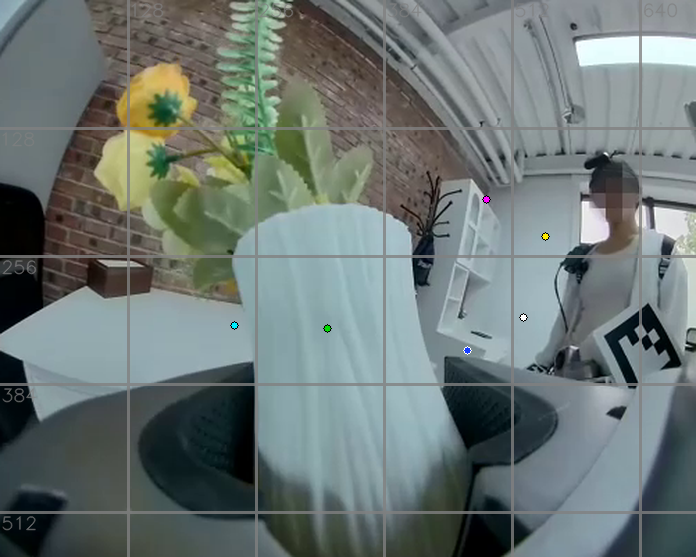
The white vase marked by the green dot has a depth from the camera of 0.06 m.
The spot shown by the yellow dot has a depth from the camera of 1.76 m.
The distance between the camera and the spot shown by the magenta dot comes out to 2.27 m.
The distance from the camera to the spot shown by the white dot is 1.83 m.
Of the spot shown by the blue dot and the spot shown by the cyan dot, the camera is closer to the spot shown by the cyan dot.
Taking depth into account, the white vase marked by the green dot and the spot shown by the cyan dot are 0.73 m apart.
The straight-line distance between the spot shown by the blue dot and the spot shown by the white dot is 1.22 m.
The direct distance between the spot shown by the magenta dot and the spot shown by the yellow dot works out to 0.86 m.
